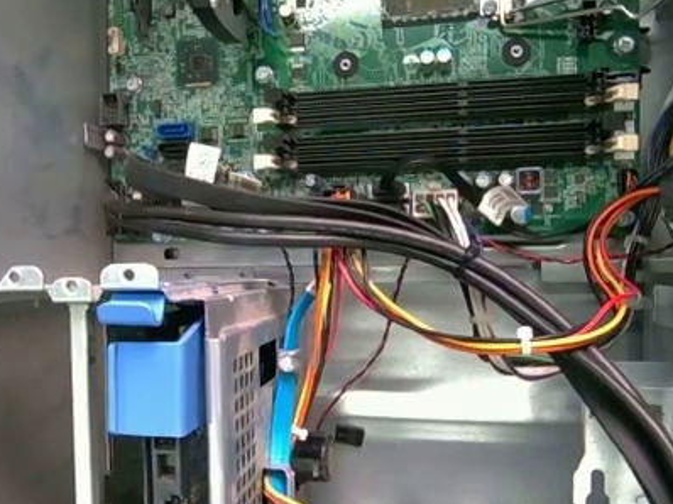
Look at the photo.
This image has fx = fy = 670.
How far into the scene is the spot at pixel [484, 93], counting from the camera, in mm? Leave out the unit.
304
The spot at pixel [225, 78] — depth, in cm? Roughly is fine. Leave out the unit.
32
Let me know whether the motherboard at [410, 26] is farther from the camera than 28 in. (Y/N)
N
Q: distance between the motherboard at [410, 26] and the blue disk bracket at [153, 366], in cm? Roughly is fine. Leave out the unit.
21
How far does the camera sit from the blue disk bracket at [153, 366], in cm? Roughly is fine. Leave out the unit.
18
